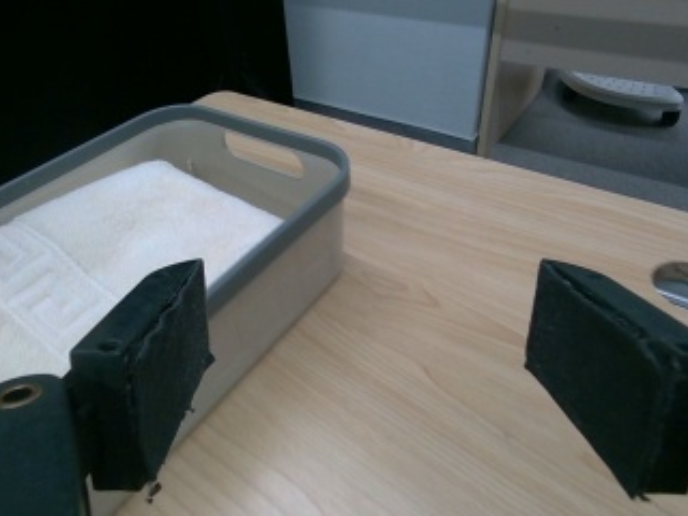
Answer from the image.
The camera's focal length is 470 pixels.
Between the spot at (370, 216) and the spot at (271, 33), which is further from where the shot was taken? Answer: the spot at (271, 33)
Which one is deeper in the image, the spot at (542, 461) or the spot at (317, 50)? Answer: the spot at (317, 50)
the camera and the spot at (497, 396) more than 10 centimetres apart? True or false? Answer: true
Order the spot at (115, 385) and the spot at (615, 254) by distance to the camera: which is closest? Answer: the spot at (115, 385)
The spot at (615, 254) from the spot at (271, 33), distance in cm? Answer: 129.8 centimetres
